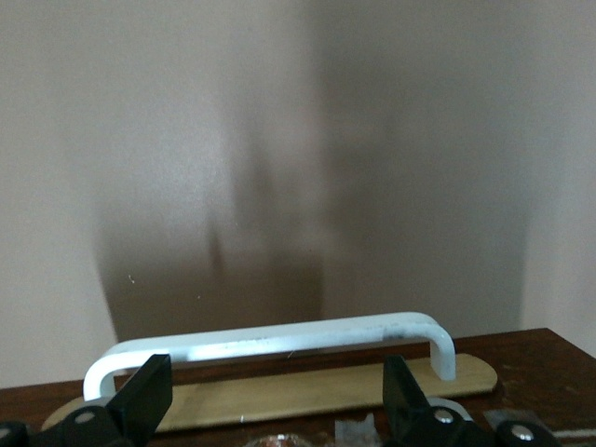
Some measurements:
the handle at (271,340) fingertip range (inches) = 0.4
